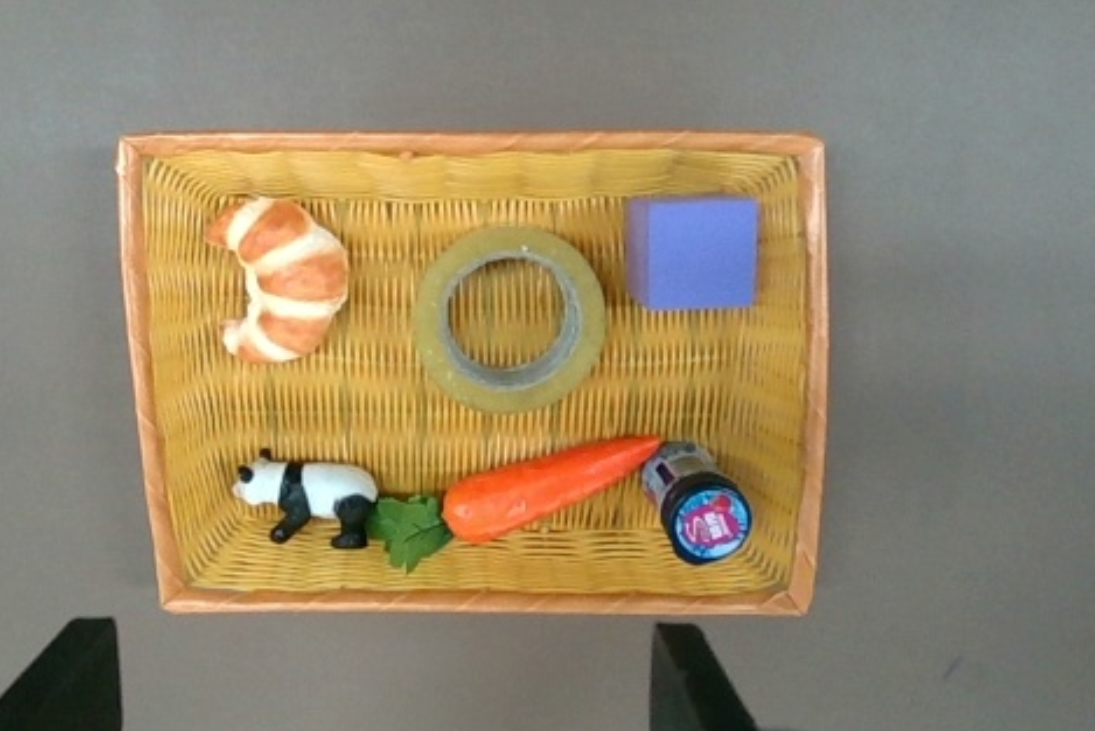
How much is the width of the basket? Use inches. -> 10.9
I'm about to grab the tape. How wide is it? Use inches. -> 4.4
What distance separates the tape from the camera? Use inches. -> 20.9
